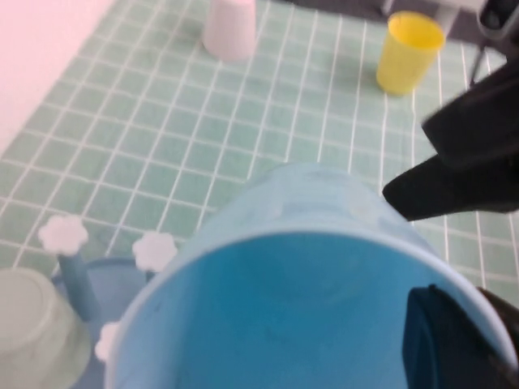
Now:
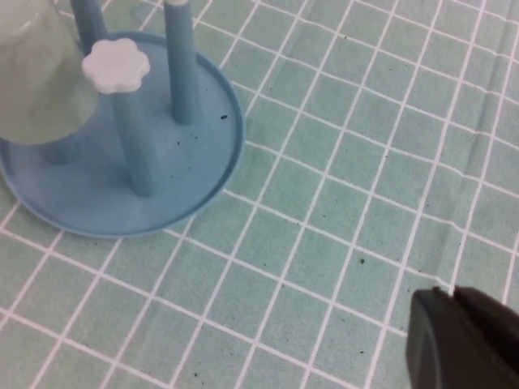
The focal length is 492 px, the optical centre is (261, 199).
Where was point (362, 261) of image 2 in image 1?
out of view
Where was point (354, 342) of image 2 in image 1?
out of view
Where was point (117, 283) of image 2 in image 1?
out of view
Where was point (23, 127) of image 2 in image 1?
out of view
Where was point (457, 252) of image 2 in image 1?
out of view
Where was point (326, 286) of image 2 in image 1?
out of view
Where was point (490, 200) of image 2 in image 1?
hidden
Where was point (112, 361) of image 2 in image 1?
out of view
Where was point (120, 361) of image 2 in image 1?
out of view
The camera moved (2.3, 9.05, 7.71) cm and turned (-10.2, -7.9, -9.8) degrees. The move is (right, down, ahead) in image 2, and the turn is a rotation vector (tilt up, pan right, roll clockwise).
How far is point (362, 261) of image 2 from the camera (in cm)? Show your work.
Same point in image 1: out of view, so can't triangulate
Depth by eye ≈ 36.2 cm
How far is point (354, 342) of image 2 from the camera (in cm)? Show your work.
Same point in image 1: out of view, so can't triangulate
Depth by eye ≈ 33.6 cm
